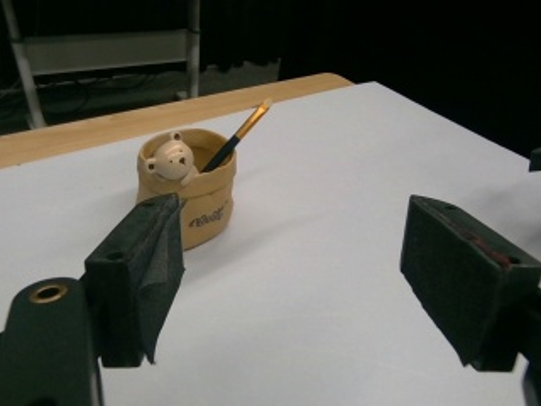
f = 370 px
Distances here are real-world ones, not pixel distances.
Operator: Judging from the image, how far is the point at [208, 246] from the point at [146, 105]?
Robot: 1.741 m
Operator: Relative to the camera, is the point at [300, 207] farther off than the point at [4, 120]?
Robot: no
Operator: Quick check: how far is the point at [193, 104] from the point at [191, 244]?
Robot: 0.320 m
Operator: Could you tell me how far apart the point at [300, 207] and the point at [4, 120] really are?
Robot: 1.774 m
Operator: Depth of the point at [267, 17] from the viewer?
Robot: 2.115 m
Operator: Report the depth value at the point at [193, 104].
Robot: 0.564 m
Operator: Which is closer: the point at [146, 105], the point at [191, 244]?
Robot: the point at [191, 244]
